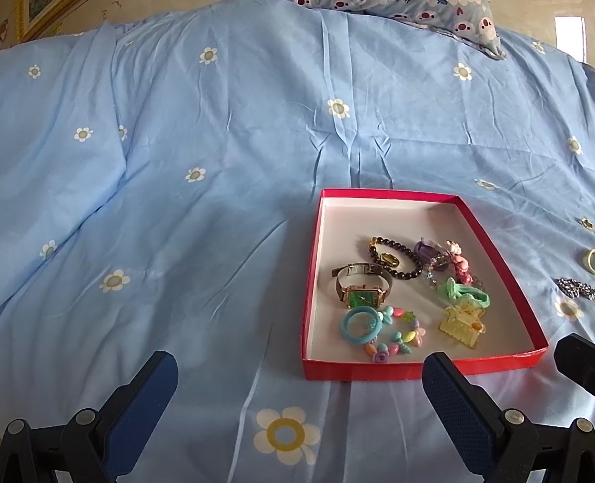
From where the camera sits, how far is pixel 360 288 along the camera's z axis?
256mm

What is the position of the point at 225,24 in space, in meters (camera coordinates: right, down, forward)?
(-0.167, -0.511, 0.535)

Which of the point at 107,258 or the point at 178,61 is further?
the point at 178,61

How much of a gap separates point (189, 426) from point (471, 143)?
666 millimetres

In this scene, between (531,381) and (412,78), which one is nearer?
(531,381)

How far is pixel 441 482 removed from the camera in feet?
0.394

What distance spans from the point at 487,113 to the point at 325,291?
0.570 m

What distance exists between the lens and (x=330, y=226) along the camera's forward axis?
385 mm

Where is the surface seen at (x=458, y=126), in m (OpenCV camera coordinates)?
(0.341, -0.256, 0.530)

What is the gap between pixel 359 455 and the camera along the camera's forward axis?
0.499 feet

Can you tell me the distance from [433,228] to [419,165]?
209 millimetres

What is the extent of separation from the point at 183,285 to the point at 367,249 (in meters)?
0.219

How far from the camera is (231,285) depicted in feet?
0.974

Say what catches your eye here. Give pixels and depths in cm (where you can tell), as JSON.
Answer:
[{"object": "red tray", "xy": [499, 262], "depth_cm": 27.1}, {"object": "watch", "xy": [361, 285]}]

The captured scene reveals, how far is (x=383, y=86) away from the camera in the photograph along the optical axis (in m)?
0.549

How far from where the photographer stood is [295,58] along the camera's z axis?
534 millimetres

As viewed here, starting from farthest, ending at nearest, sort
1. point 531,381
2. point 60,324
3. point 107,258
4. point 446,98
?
point 446,98 → point 107,258 → point 60,324 → point 531,381

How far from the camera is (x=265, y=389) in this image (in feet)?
0.659
